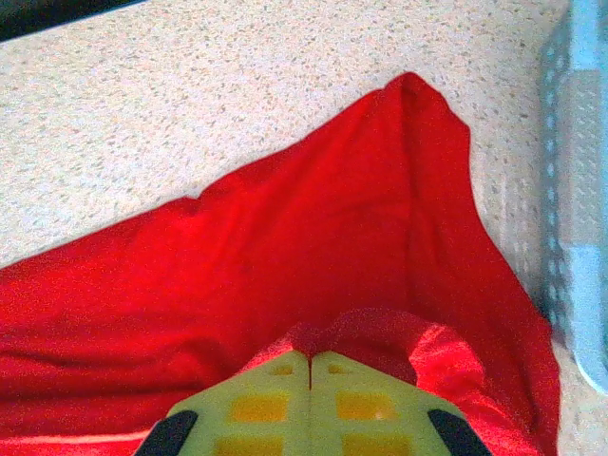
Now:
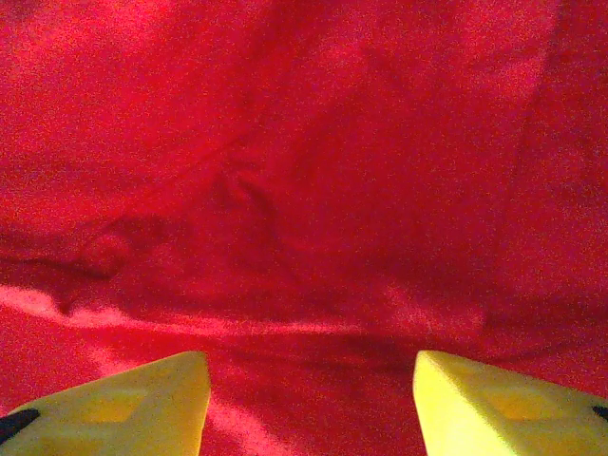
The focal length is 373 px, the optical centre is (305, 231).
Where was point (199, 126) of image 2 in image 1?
[210, 285]
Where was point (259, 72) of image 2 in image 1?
[238, 254]
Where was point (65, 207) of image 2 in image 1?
[138, 339]
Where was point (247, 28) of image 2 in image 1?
[229, 233]
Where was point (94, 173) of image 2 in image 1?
[154, 317]
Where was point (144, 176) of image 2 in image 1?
[183, 315]
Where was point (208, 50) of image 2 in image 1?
[211, 246]
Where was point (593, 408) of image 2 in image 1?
on the gripper
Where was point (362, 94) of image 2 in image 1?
[290, 259]
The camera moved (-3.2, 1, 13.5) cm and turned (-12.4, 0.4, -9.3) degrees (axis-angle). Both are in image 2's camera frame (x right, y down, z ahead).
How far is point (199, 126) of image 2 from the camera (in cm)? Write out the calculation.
Match in image 1: (210, 285)
Lens distortion: small
Corrected for the turn = (210, 285) rotated by (12.4, -0.4, 9.3) degrees = (207, 188)
Disparity in y = 188 - 126 = 62 px
Pixels from centre = 188 - 231 = -43 px
Depth = (focal length * move down - pixels from centre * move ahead) / disparity = (373 * 1 - (-43) * 13.5) / 62 = (373 - (-580.5)) / 62 = 953.5 / 62 = 15.4 cm
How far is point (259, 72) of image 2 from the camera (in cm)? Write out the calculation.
Match in image 1: (238, 254)
Lens distortion: small
Corrected for the turn = (238, 254) rotated by (12.4, -0.4, 9.3) degrees = (238, 162)
Disparity in y = 162 - 72 = 90 px
Pixels from centre = 162 - 231 = -69 px
Depth = (focal length * move down - pixels from centre * move ahead) / disparity = (373 * 1 - (-69) * 13.5) / 90 = (373 - (-931.5)) / 90 = 1304.5 / 90 = 14.5 cm
